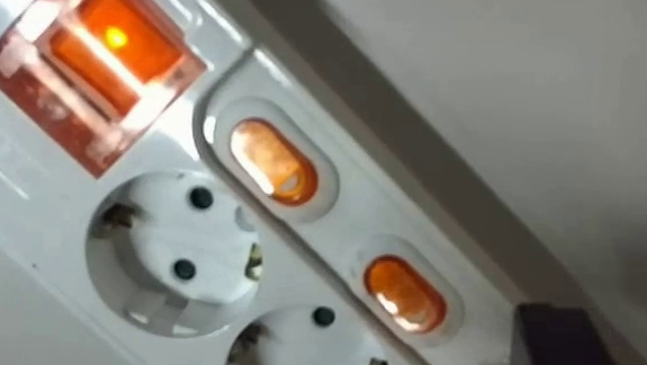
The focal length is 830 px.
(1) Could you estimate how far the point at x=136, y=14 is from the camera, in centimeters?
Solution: It's 18.3 cm away.
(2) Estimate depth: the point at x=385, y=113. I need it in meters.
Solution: The camera is 0.219 m from the point at x=385, y=113.
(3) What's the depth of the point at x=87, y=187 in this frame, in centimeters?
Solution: 19.3 cm from the camera.
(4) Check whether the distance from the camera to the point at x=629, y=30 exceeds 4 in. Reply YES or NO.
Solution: YES
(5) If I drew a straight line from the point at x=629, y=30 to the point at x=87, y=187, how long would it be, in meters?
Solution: About 0.138 m.
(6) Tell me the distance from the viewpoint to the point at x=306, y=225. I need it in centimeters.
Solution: Estimated at 19.9 cm.
